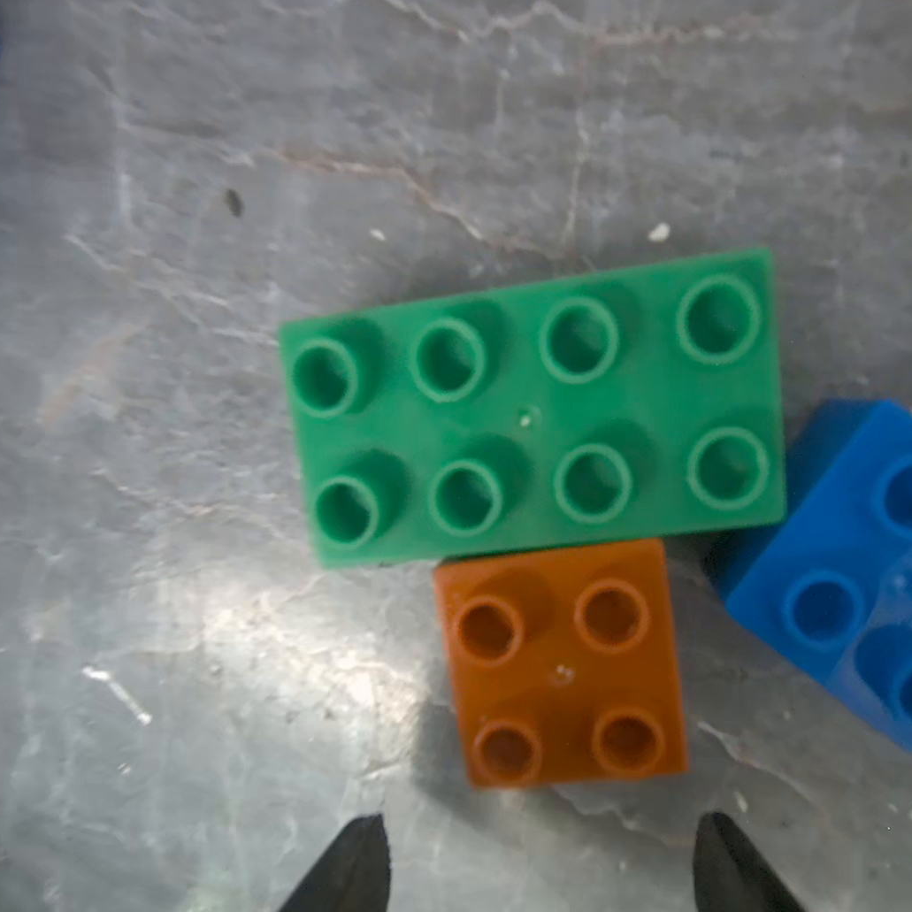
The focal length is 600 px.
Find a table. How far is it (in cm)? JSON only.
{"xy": [74, 621], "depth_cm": 11.1}
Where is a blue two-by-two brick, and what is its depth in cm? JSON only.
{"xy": [910, 572], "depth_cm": 7.4}
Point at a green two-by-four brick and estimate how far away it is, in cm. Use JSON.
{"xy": [539, 409], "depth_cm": 7.5}
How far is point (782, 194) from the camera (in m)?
0.087
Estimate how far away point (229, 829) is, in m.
0.115
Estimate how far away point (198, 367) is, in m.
0.101
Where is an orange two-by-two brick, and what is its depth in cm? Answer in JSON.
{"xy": [565, 661], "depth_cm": 8.0}
